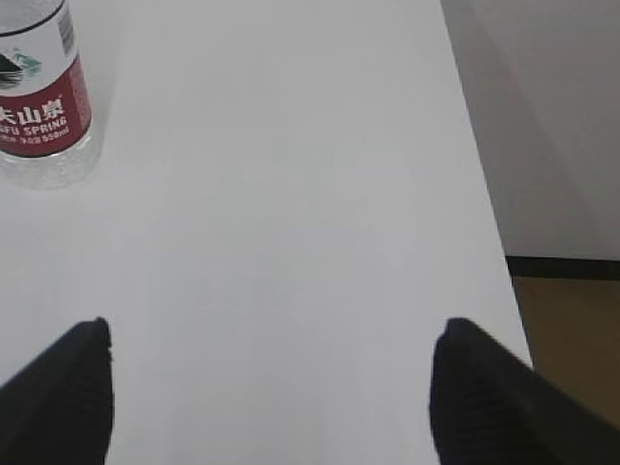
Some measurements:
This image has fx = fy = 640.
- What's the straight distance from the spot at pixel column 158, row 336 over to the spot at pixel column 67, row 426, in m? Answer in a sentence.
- The Euclidean distance from the spot at pixel column 158, row 336 to the spot at pixel column 67, row 426 measures 0.269 m.
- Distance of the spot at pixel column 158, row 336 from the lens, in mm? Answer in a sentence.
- The range from the camera to the spot at pixel column 158, row 336 is 356 mm.
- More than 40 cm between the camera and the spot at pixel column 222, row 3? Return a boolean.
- true
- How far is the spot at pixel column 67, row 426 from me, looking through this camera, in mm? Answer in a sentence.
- The spot at pixel column 67, row 426 is at a depth of 93 mm.
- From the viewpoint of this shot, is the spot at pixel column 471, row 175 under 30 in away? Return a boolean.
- true
